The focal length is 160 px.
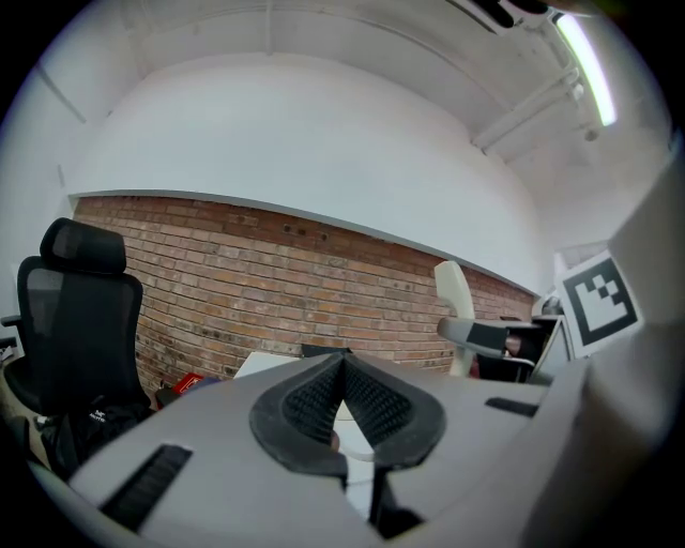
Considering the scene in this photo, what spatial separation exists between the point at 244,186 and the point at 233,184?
0.185 feet

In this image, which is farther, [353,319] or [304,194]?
[353,319]

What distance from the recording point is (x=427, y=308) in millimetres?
960

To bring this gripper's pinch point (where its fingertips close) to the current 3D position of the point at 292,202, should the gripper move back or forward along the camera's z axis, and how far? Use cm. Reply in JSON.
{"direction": "forward", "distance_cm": 55.3}

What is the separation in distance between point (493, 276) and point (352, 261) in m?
1.29

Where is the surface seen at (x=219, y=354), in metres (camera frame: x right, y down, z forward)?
(-0.618, 0.406, 0.647)

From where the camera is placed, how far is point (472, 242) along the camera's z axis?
3.076ft

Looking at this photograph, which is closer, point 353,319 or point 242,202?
point 242,202

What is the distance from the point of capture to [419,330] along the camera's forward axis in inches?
36.71

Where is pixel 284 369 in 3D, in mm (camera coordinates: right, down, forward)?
(-33, 53, 80)

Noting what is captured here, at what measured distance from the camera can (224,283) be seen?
689 millimetres

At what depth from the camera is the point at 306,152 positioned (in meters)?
0.69

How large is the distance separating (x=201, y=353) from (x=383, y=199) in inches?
48.58

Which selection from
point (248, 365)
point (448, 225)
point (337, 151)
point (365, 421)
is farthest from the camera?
point (448, 225)

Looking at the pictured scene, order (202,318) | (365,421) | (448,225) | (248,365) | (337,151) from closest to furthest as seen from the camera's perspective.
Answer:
(365,421)
(248,365)
(202,318)
(337,151)
(448,225)

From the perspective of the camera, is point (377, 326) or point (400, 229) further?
point (377, 326)

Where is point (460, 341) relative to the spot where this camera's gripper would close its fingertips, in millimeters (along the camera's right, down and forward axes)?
(111, 15, 25)

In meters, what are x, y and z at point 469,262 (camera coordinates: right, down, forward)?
(0.853, -0.078, 0.930)

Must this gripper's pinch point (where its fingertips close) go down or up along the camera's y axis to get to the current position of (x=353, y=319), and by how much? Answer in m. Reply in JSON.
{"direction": "down", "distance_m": 0.186}

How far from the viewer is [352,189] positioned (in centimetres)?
73.7

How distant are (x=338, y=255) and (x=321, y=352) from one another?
1.618 ft

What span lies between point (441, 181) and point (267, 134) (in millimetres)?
1108

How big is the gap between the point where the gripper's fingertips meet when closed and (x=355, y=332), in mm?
768

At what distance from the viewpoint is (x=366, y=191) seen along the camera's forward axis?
0.76 m

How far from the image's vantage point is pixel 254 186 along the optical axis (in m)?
0.62

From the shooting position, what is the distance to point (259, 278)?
0.73 m

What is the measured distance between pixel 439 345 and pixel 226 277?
4.440 ft
